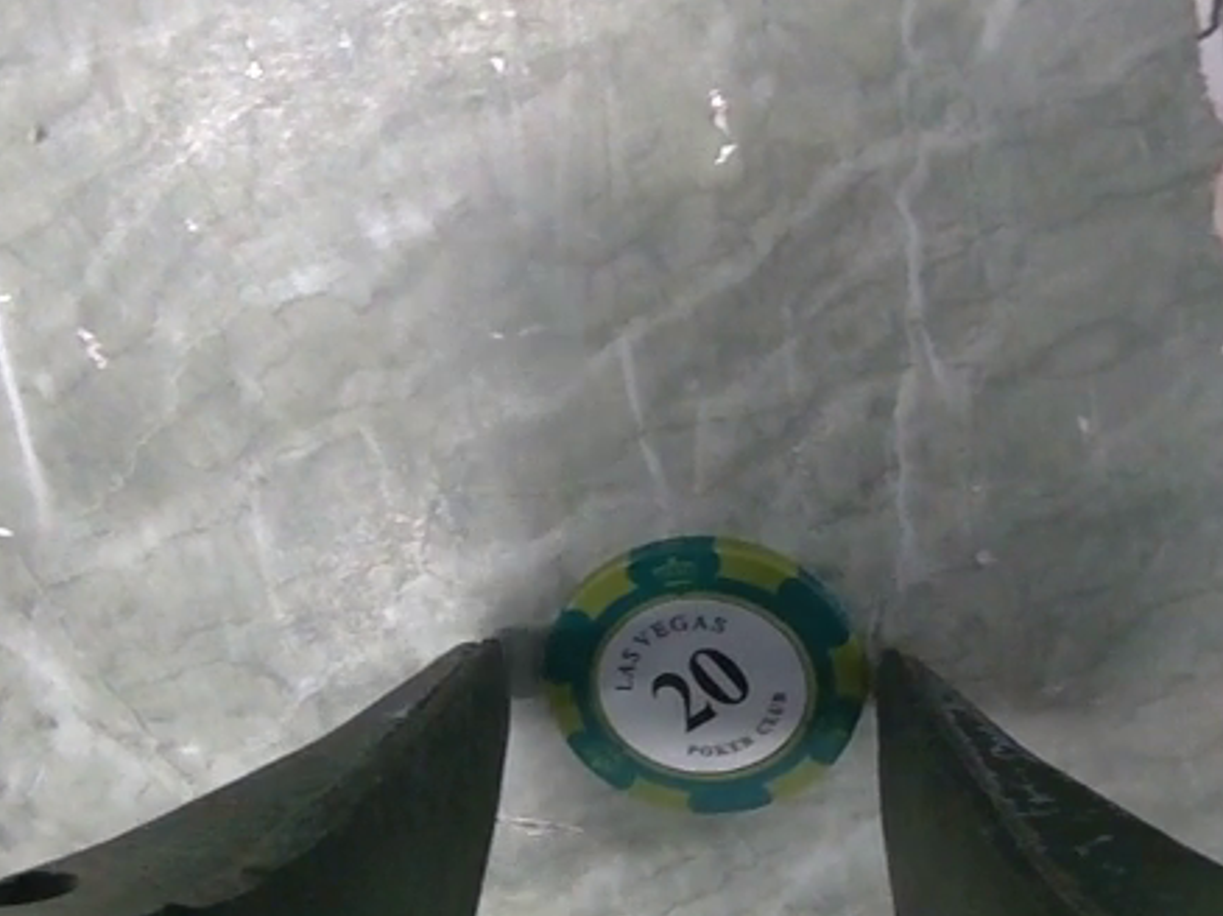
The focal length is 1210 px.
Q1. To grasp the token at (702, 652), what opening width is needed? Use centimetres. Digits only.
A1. 3.9

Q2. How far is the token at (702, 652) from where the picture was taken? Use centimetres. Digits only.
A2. 14.8

